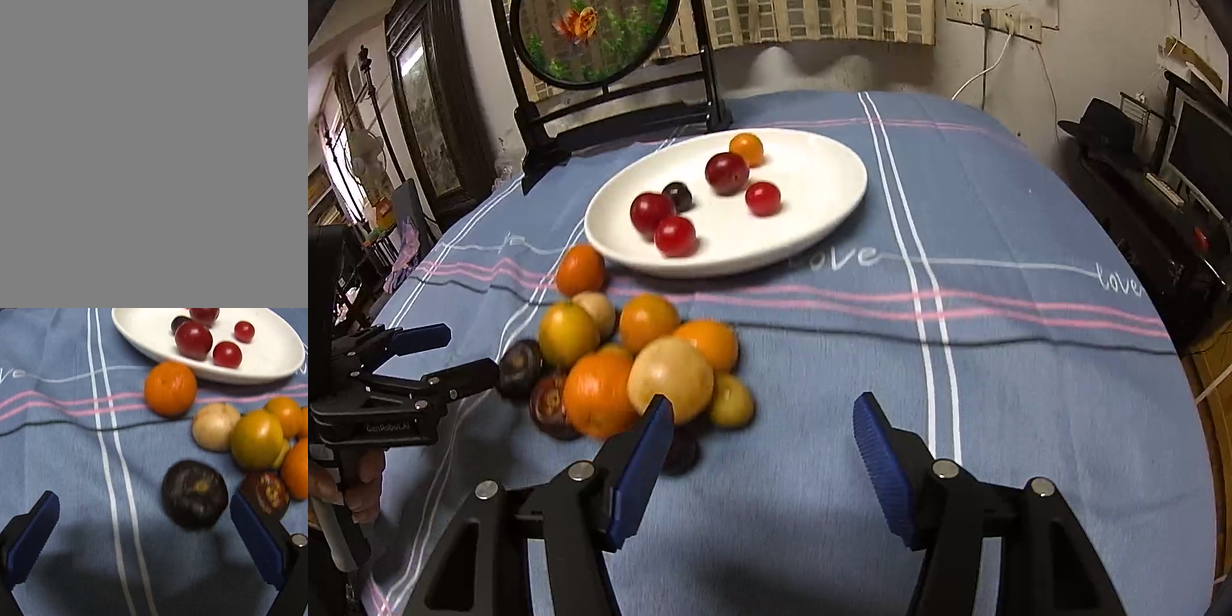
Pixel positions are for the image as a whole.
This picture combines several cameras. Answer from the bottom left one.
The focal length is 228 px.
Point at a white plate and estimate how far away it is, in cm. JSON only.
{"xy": [144, 320], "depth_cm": 28.6}
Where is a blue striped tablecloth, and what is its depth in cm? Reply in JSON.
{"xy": [14, 424], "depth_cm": 18.1}
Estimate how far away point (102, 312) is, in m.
0.323
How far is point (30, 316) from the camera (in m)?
0.324
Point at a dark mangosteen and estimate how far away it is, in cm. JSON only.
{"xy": [194, 499], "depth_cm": 13.0}
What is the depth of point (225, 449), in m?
0.168
